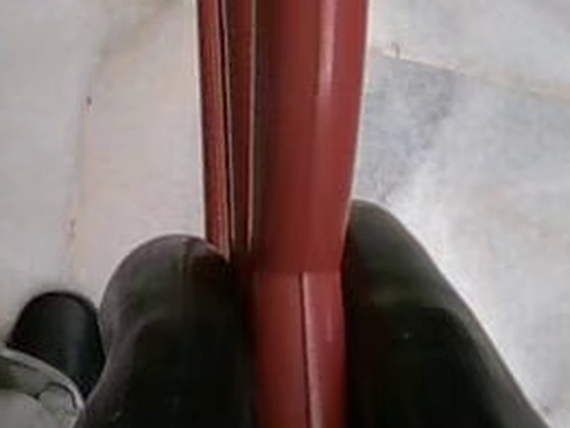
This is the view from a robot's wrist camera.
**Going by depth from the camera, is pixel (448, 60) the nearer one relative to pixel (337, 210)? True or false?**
false

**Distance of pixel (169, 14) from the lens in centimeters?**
It's roughly 61.4 centimeters from the lens.

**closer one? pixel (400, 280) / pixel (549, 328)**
It looks like pixel (400, 280) is nearer.

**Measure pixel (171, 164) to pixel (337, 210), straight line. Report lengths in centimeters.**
Close to 55.0 centimeters.

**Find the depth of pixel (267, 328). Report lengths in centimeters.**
Close to 6.9 centimeters.

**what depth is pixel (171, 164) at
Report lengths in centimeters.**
About 61.3 centimeters from the camera.

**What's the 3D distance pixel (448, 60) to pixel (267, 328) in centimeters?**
That's roughly 61.0 centimeters.

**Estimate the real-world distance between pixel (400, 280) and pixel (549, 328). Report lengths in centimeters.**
Straight line: 62.4 centimeters.

